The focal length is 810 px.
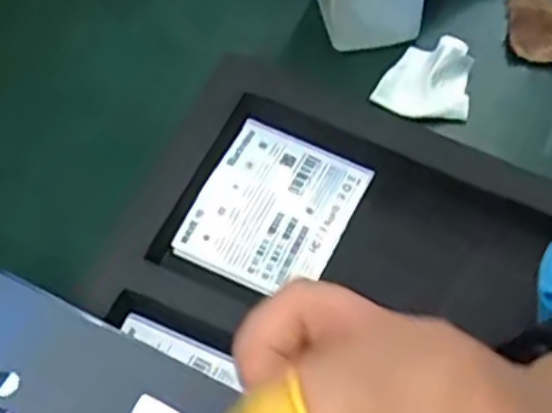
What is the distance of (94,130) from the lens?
43.9 centimetres

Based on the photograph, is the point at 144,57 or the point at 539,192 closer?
the point at 539,192

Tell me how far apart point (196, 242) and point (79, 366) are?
84mm

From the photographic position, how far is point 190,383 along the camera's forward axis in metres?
0.350

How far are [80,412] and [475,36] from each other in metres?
0.295

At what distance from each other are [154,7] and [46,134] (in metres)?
0.095

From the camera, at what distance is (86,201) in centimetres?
41.7

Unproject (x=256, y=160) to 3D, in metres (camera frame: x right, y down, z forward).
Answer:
(-0.009, -0.024, 0.423)

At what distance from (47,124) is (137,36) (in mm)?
68

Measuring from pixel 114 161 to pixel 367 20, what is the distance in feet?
0.502

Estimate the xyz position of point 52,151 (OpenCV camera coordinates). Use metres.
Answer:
(-0.111, -0.028, 0.439)

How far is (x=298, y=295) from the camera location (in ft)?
0.677

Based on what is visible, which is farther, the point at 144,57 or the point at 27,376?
the point at 144,57

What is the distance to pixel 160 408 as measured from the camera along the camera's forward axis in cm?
34.7

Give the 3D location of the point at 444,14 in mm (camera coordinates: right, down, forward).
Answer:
(97, -111, 463)

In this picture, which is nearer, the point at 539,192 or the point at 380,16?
the point at 539,192

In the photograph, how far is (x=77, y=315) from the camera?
1.173 feet

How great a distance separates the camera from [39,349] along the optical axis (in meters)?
0.351

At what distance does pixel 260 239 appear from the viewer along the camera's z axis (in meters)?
0.400

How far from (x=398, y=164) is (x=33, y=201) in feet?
0.593

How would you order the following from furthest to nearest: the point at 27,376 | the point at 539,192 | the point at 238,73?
the point at 238,73 > the point at 539,192 > the point at 27,376

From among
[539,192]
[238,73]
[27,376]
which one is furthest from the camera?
[238,73]

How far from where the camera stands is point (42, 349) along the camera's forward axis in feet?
1.151
